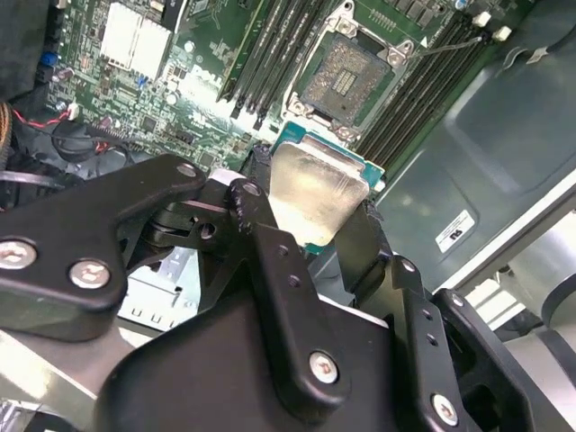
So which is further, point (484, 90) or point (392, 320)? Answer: Point (484, 90)
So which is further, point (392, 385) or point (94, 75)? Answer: Point (94, 75)
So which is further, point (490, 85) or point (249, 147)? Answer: Point (249, 147)
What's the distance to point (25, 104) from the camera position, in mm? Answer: 277 mm
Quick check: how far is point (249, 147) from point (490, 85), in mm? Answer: 203 mm
